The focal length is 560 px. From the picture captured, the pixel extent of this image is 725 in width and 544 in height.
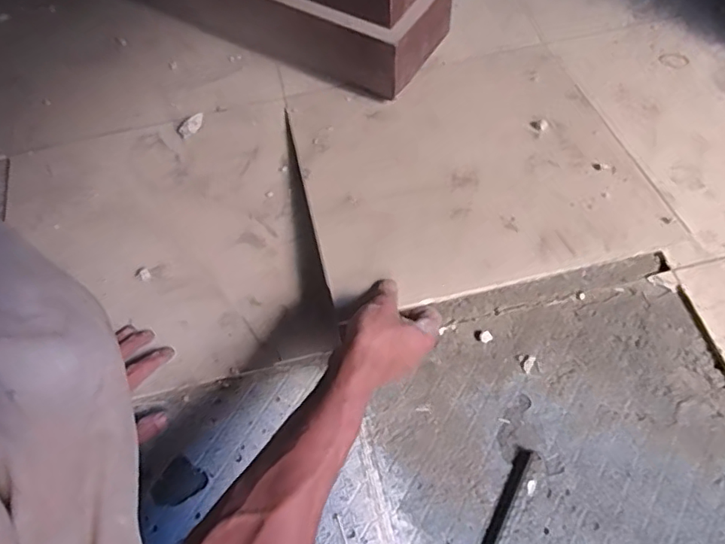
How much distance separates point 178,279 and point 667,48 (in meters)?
0.76

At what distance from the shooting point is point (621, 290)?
2.153 ft

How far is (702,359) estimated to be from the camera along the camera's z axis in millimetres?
617

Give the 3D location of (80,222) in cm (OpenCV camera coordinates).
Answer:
(-36.5, -6.4, 72.1)

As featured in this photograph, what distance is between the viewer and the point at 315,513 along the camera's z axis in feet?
1.34

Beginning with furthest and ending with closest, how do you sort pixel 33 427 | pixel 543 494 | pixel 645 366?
pixel 645 366 → pixel 543 494 → pixel 33 427

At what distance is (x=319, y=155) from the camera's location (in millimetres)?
737

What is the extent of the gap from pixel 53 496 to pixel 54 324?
0.264 ft

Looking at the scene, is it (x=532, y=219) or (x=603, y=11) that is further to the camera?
(x=603, y=11)

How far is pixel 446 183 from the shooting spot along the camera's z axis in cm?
68.6

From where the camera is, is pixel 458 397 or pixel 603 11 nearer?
pixel 458 397

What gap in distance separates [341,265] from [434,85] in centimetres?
33.3

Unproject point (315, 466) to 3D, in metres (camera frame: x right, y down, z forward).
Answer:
(-0.035, 0.146, 0.418)

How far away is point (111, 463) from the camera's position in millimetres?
298

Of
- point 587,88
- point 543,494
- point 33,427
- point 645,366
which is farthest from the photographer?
point 587,88

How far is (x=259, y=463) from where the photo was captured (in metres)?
0.43

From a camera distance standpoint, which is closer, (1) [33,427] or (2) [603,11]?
(1) [33,427]

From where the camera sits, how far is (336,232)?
2.162ft

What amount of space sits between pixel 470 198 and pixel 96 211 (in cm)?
48.1

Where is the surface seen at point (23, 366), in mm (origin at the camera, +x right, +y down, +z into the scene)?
(-138, 39, 226)

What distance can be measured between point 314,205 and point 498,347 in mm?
275

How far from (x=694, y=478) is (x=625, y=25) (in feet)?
2.10

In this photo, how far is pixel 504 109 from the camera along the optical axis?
754mm
